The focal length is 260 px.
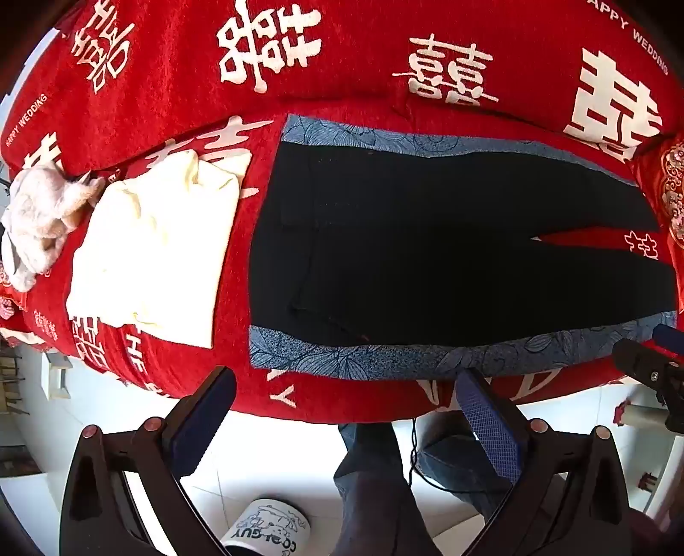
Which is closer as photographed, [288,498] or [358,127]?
[358,127]

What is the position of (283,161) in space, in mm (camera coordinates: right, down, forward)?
(-85, -183, 332)

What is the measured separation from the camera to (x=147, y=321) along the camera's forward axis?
31.4cm

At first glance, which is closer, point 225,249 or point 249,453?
point 225,249

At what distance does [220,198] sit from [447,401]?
1.400ft

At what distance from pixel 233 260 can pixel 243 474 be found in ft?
2.649

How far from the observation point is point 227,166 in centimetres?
37.3

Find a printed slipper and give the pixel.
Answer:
[267, 528]

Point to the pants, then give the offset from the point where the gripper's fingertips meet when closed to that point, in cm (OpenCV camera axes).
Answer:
(449,244), offset (12.5, -9.0, 15.9)

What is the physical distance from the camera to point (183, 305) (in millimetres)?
312

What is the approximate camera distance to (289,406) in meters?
0.316

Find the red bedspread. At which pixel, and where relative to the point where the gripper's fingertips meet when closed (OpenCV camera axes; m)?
(351, 90), offset (0.014, -0.389, 0.237)

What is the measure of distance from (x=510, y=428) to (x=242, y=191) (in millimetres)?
405

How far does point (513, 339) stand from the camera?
25.6 centimetres

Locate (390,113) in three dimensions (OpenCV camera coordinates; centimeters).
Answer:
(8.7, -33.1, 40.5)

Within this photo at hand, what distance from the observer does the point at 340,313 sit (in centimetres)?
27.2

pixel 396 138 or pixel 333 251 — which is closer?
pixel 333 251

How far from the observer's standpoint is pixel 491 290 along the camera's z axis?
27.0 cm

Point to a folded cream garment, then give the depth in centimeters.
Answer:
(158,252), 33.5 centimeters

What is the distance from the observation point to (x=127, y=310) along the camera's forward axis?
0.320 m

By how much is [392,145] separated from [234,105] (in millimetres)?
312
